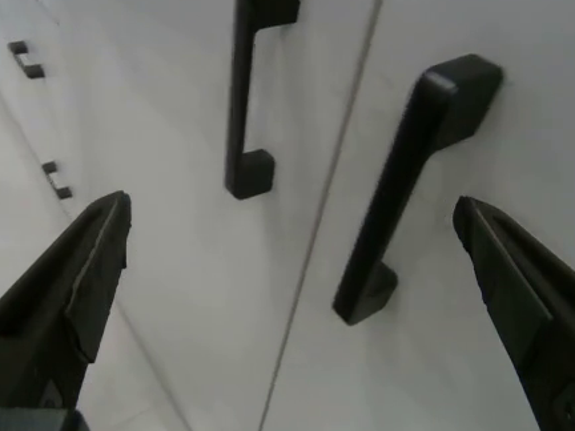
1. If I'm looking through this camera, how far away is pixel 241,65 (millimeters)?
Approx. 171 mm.
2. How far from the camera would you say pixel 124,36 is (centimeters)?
Approx. 32.9 cm.
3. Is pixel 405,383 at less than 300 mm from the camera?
Yes.
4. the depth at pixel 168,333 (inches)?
Approx. 19.7 in.
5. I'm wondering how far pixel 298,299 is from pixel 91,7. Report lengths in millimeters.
Approx. 312 mm.
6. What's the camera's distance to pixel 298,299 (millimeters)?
Approx. 244 mm.
